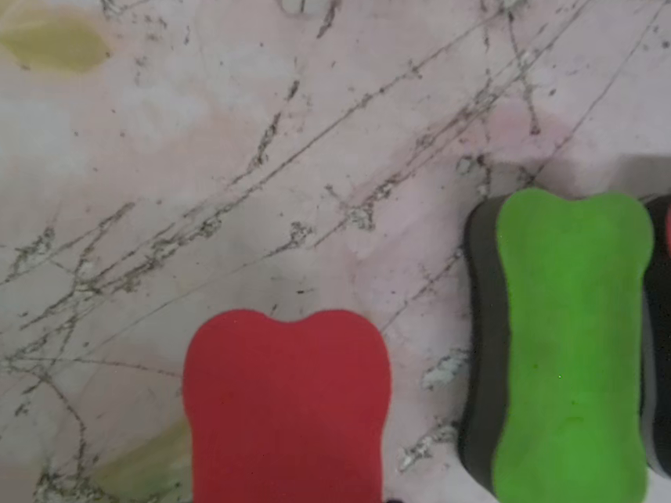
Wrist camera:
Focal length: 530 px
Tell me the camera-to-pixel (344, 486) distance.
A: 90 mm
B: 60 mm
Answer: A
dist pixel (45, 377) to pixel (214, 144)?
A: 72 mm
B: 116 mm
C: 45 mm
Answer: A
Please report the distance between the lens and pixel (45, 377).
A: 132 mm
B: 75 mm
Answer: A
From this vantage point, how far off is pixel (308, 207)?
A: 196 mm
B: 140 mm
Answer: B
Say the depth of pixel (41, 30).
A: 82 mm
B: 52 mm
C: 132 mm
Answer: C
